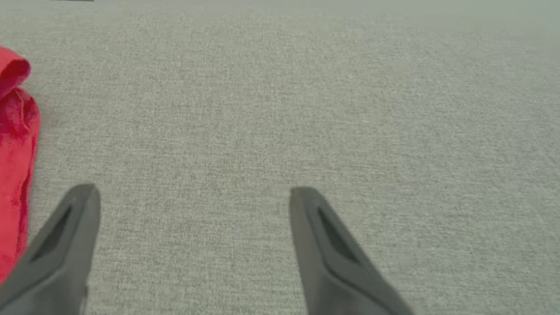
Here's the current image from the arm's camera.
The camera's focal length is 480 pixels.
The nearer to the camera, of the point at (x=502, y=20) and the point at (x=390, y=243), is the point at (x=390, y=243).
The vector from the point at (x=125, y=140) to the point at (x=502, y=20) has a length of 14.6 inches.
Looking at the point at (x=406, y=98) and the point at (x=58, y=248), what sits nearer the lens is the point at (x=58, y=248).
